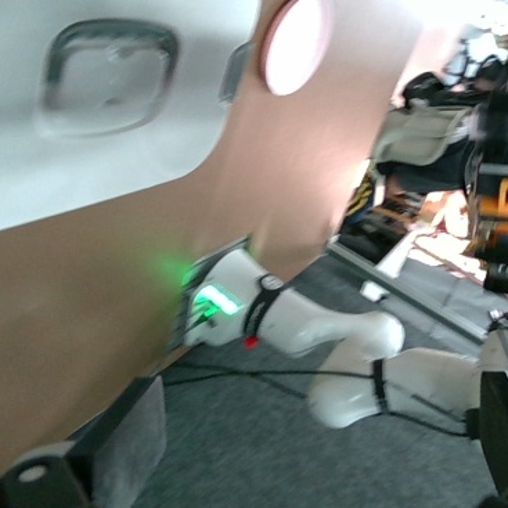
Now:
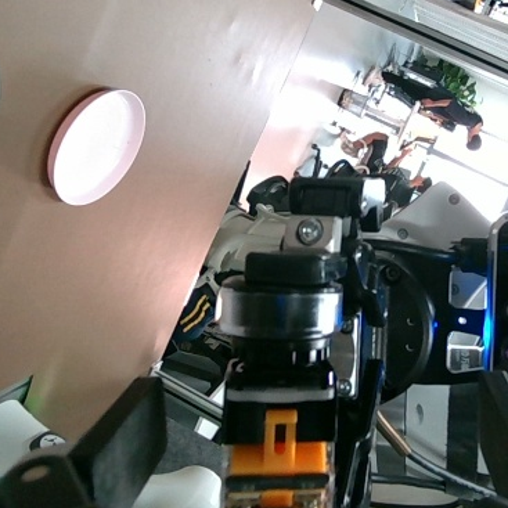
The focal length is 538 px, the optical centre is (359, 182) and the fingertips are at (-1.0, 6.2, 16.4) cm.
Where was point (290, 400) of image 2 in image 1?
out of view
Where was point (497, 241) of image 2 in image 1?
out of view
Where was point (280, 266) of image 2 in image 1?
out of view
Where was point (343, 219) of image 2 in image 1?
out of view
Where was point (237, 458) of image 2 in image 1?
[483, 204]
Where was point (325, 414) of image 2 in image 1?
out of view
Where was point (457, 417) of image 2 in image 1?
out of view
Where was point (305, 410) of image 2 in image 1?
out of view
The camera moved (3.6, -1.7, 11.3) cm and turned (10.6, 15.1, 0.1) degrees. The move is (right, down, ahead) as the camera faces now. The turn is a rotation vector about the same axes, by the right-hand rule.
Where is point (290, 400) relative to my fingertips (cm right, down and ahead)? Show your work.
Match in image 1: out of view, so can't triangulate
Depth by eye: about 15.3 cm
Right of the camera = (x - centre x) * depth / focal length = (290 - 359) * 15.3 / 538 = -2.0 cm
Down from the camera = (y - centre y) * depth / focal length = (400 - 182) * 15.3 / 538 = 6.2 cm
From the fingertips = (right, down, depth) - fingertips = (-2.0, 6.2, 15.3) - (-1.0, 6.2, 16.4) = (-1.0, 0.0, -1.1) cm
Would closing now pinch that exact spot? yes
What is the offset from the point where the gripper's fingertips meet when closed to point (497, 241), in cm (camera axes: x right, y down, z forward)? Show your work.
Match in image 1: out of view, so can't triangulate
Depth by eye: about 24.6 cm
Right of the camera = (x - centre x) * depth / focal length = (497 - 359) * 24.6 / 538 = 6.3 cm
Down from the camera = (y - centre y) * depth / focal length = (241 - 182) * 24.6 / 538 = 2.7 cm
From the fingertips = (right, down, depth) - fingertips = (6.3, 2.7, 24.6) - (-1.0, 6.2, 16.4) = (7.3, -3.5, 8.2) cm
Would closing now pinch that exact spot? no
